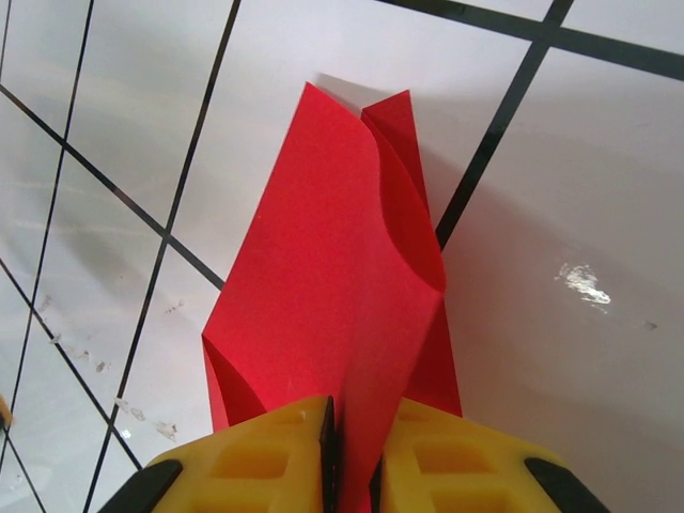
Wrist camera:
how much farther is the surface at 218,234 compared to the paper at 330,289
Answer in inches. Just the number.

1.2

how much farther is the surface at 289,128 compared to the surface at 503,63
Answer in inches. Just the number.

1.3

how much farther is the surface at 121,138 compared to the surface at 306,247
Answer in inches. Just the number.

2.3

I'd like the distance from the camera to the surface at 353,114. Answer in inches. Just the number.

4.3

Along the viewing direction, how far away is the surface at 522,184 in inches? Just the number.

3.6

